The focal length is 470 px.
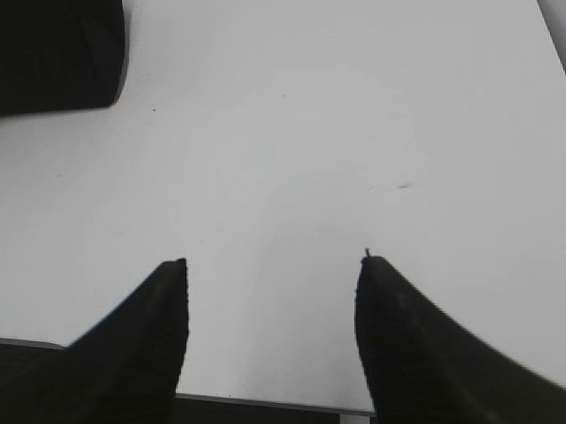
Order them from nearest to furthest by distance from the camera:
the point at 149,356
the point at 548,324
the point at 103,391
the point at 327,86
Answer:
the point at 103,391, the point at 149,356, the point at 548,324, the point at 327,86

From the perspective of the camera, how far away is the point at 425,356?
7.8 centimetres

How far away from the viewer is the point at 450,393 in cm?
6.7

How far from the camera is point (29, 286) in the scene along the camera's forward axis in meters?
0.329

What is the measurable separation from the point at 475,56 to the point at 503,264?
0.760 feet

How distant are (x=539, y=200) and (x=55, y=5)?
406mm

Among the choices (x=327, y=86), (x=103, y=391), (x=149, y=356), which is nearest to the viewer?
(x=103, y=391)

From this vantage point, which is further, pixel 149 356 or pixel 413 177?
pixel 413 177

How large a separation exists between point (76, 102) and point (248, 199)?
183 mm

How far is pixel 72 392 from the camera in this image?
0.066m

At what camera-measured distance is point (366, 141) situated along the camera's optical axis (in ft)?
1.330

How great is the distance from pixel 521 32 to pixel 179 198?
39.5 centimetres

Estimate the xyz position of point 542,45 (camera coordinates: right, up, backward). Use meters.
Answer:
(0.266, 0.172, -0.481)

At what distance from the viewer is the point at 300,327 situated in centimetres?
31.6

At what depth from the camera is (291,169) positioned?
38.7 centimetres

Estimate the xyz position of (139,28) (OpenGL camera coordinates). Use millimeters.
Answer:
(-149, 190, -480)

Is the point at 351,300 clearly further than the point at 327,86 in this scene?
No

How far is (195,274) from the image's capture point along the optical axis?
33.6 centimetres

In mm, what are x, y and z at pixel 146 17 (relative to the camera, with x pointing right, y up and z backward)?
(-143, 205, -488)

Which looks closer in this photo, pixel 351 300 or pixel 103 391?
pixel 103 391

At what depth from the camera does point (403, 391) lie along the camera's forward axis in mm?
88

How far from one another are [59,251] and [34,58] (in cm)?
16.2

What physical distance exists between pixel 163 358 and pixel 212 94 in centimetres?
36.6
